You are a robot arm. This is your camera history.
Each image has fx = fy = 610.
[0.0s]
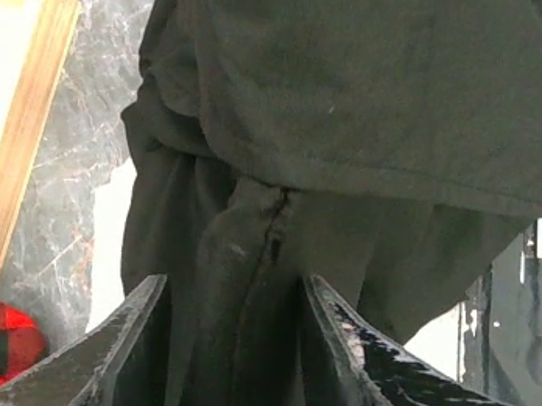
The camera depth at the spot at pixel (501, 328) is 17 inches.
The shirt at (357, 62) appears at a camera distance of 5 inches.
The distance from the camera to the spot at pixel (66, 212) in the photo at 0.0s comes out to 20 inches.
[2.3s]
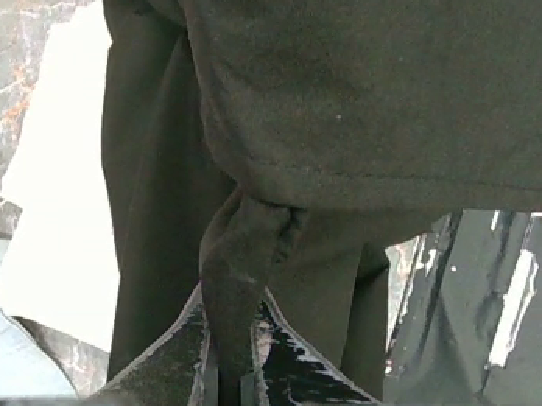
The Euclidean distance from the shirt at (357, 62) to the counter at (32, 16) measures 17 inches.
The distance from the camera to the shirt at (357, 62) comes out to 4 inches.
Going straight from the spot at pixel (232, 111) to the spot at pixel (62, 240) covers 14 inches.
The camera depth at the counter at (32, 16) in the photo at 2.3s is 18 inches.
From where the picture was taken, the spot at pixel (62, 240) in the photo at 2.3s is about 16 inches away.
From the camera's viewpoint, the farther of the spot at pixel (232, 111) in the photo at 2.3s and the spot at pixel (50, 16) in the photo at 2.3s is the spot at pixel (50, 16) in the photo at 2.3s.
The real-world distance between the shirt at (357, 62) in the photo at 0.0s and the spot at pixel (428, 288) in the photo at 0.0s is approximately 12 inches.
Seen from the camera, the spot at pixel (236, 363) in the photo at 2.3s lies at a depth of 3 inches.
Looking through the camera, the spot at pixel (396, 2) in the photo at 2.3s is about 4 inches away.
